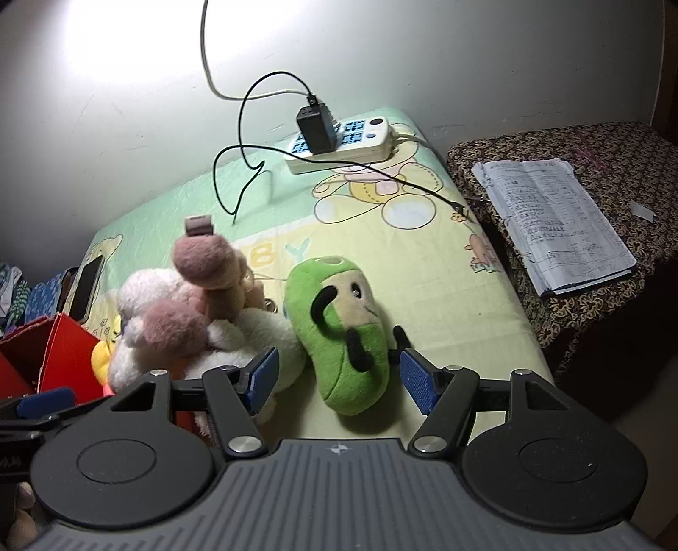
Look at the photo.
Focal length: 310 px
What's the depth to the spot at 258,253? [cm] Format: JSON
Answer: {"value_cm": 39.5}
Which is further off, the spot at 382,50 or the spot at 195,168? Format: JSON
Answer: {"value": "spot at 195,168"}
Depth reading at the spot at 298,197? [cm] Format: JSON
Answer: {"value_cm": 44.4}
Tell me the distance from the viewpoint to the spot at 451,318. [cm] Format: JSON
Answer: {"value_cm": 27.6}
Distance between the spot at 451,318 and the spot at 258,253 please
[cm] Format: JSON
Answer: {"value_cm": 24.8}
